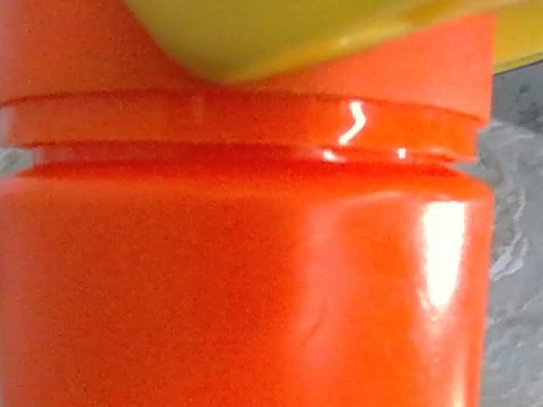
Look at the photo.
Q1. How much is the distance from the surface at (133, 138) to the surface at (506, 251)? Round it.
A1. They're about 49 cm apart.

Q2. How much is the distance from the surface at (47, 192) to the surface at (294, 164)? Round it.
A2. They're about 2 cm apart.

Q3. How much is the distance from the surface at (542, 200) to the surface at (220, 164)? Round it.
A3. They're about 54 cm apart.

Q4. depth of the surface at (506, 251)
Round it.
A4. Looks like 49 cm.

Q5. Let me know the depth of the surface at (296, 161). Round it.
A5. The depth is 5 cm.

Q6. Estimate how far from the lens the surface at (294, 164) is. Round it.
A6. Looks like 5 cm.

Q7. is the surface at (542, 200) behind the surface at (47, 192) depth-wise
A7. yes

